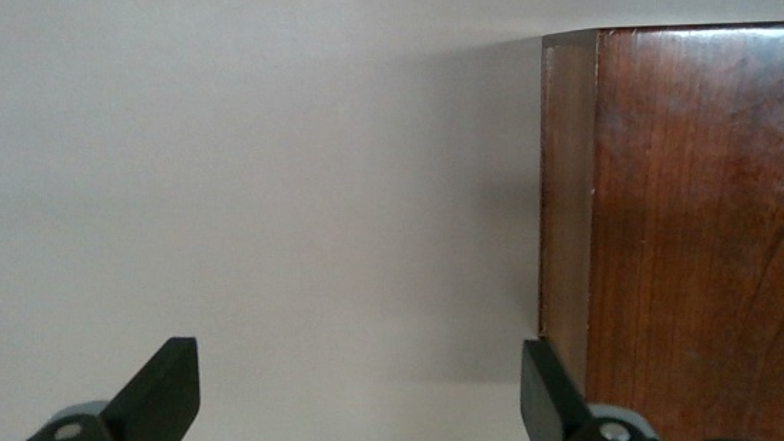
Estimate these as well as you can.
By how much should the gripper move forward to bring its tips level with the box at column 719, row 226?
8.9 inches.

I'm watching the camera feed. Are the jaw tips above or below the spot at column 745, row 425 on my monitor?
Above.

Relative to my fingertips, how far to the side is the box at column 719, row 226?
9.5 inches right.

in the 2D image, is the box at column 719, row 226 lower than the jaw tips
No.

